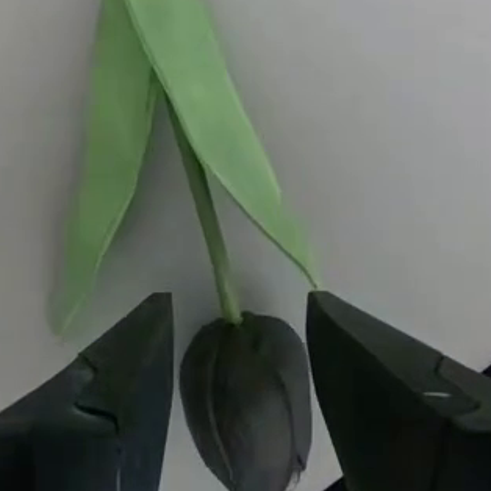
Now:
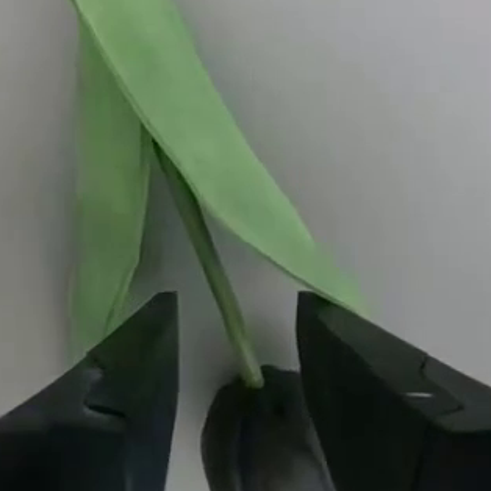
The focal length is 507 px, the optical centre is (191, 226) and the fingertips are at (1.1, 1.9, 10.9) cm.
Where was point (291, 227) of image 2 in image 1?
[265, 178]
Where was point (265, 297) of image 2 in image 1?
[246, 252]
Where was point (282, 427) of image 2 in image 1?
[258, 362]
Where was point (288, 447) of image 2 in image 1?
[263, 383]
